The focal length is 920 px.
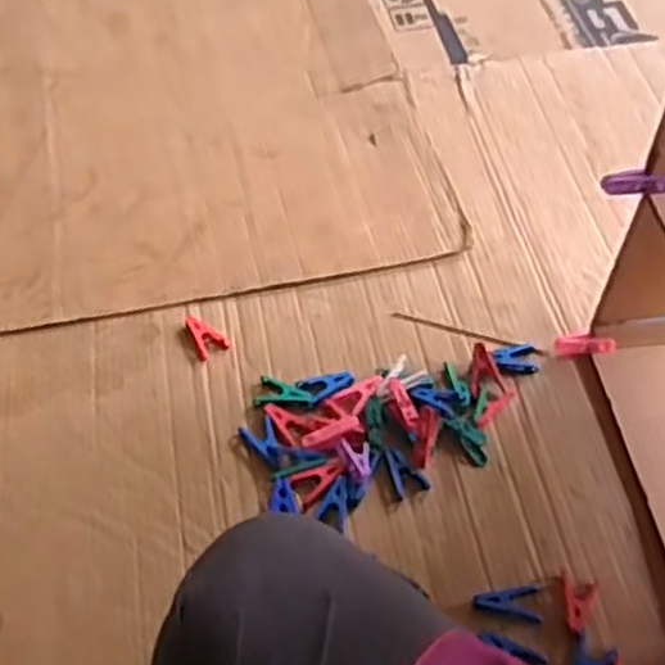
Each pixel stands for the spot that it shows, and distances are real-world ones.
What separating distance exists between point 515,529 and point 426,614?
220 mm

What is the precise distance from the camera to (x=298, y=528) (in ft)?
1.98

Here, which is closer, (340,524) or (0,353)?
(340,524)

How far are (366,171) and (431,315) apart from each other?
0.21 meters

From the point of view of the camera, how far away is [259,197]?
3.333 ft

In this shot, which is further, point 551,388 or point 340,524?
point 551,388

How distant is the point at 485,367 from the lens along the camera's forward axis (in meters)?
0.85

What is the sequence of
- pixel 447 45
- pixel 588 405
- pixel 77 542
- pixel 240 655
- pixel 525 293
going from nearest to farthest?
pixel 240 655 < pixel 77 542 < pixel 588 405 < pixel 525 293 < pixel 447 45

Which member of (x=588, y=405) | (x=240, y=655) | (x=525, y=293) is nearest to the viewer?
(x=240, y=655)

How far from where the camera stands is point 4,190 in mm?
1025

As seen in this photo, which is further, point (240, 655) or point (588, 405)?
point (588, 405)

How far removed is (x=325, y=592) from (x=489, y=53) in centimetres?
80.7

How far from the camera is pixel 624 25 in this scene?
120.4 cm

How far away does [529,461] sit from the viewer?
31.86 inches

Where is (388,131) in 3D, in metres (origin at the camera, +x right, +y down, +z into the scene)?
(0.063, -0.228, 1.079)

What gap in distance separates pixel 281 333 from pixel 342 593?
0.38m

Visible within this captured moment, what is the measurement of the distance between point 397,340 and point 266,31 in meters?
0.52

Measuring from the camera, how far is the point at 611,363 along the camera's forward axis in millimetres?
846

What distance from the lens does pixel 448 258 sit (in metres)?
0.96

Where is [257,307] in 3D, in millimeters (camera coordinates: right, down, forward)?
(-75, -24, 925)

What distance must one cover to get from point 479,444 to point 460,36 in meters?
0.60

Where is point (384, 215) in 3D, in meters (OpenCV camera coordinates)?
(0.055, -0.124, 0.998)

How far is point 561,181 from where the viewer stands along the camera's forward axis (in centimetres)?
102.5
